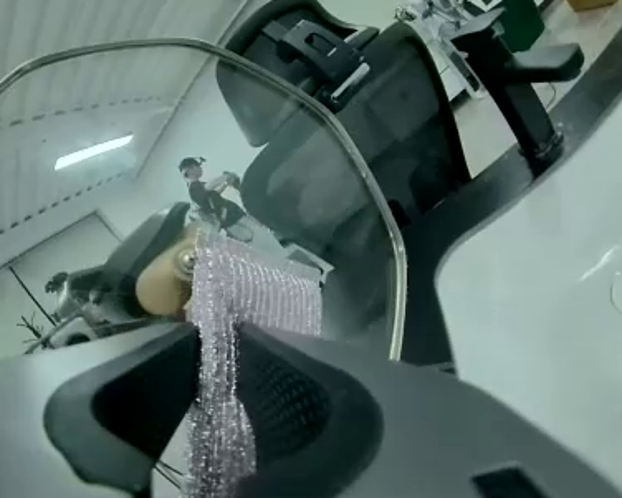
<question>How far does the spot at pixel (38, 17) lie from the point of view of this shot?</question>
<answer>The distance between the lens and the spot at pixel (38, 17) is 52.3 centimetres.</answer>
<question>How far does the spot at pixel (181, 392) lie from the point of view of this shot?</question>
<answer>The distance between the lens and the spot at pixel (181, 392) is 8.9 centimetres.</answer>
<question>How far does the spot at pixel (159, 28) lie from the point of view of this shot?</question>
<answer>The distance between the lens and the spot at pixel (159, 28) is 165.1 centimetres.</answer>
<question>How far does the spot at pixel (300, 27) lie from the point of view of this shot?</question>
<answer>The distance between the lens and the spot at pixel (300, 27) is 30.7 centimetres.</answer>
